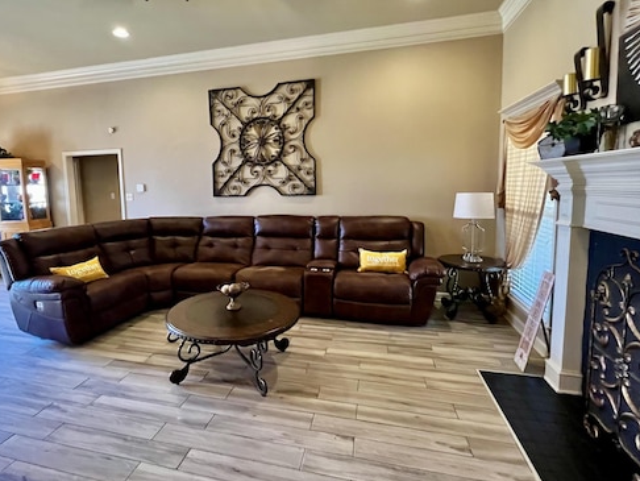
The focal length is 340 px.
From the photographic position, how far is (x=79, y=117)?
15.7 ft

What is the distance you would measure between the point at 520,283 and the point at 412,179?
1565 millimetres

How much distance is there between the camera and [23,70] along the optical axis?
4458mm

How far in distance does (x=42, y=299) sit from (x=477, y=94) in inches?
194

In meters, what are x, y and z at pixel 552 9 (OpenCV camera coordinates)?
(1.79, -1.82, 2.75)

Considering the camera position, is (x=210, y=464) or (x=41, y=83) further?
(x=41, y=83)

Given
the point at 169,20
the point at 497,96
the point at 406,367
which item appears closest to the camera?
the point at 406,367

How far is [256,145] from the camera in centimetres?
441

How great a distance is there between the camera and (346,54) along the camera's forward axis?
4070 mm

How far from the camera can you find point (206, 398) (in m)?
2.28

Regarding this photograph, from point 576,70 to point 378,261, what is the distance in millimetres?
2239

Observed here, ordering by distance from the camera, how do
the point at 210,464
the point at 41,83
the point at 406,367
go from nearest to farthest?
the point at 210,464, the point at 406,367, the point at 41,83

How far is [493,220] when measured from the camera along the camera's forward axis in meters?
4.18

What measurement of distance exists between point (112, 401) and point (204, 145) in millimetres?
3405

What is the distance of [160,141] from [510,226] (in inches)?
181

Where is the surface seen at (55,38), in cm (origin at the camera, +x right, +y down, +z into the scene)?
(-315, -240, 351)

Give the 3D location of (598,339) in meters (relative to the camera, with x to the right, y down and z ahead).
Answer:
(1.54, 0.54, 2.13)

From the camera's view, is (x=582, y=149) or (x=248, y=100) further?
(x=248, y=100)

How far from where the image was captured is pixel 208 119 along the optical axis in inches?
176

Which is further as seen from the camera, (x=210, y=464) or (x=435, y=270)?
(x=435, y=270)

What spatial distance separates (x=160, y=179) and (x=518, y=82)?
4.59 meters

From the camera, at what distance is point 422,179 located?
4.19 meters

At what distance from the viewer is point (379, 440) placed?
200 centimetres
